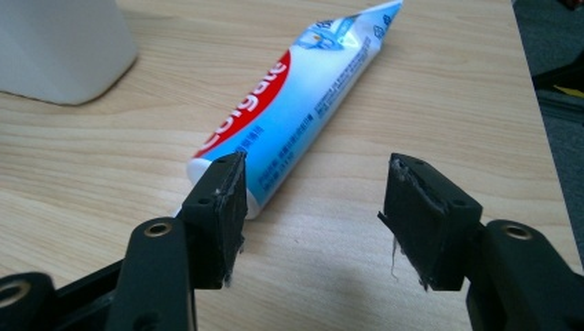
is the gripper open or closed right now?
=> it's open, with a clear gap between the fingers.
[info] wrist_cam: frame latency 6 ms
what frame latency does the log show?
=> the log shows a frame latency of 6 ms.
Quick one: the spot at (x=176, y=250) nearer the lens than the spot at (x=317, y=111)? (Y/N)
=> Y.
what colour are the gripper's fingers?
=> they're black.
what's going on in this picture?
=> a colgate toothpaste tube is lying on a light wood-look table in front of a two-fingered gripper, with part of a pale container at the upper left.
